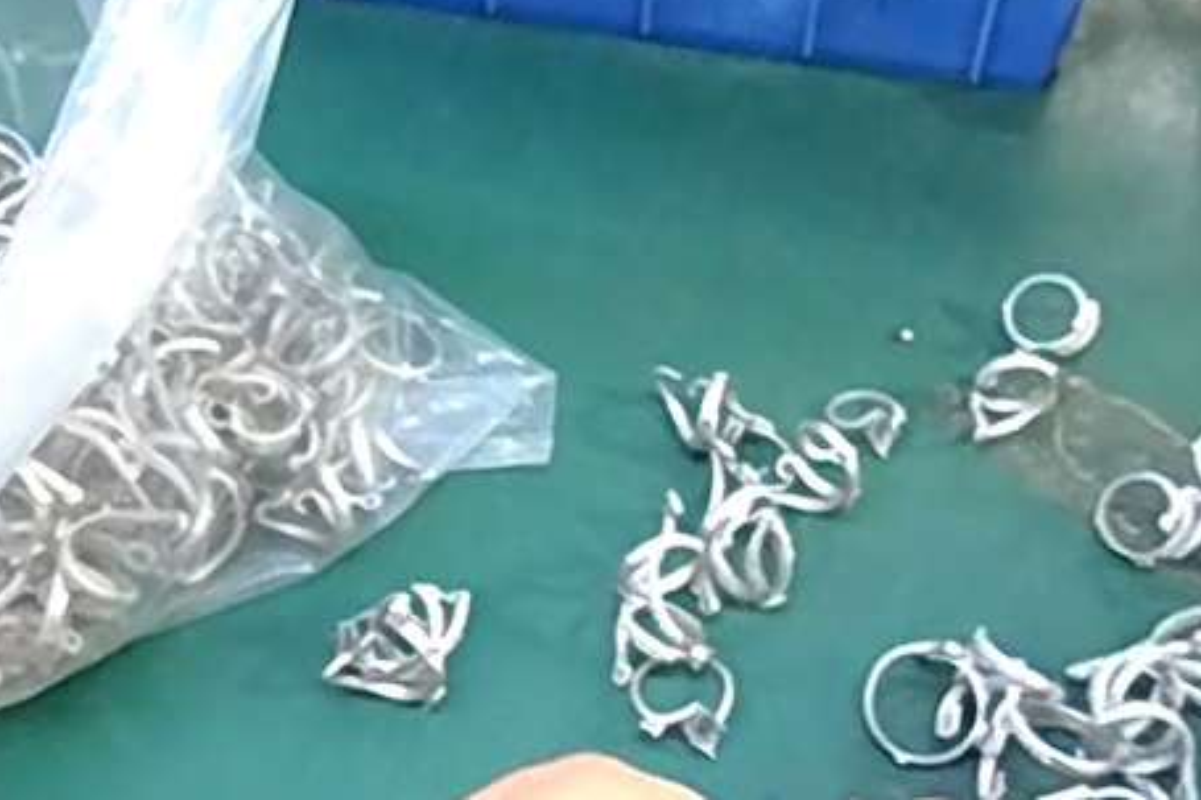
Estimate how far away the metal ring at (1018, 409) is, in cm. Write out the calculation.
Opposite edges: (1014, 349), (1014, 434)
Real size ≈ 2.2 cm
Size in the image = 434 - 349 = 85 px
Focal length ≈ 1480 px
Distance = focal length * real size / size in the image = 1480 * 2.2 / 85 = 38.3 cm
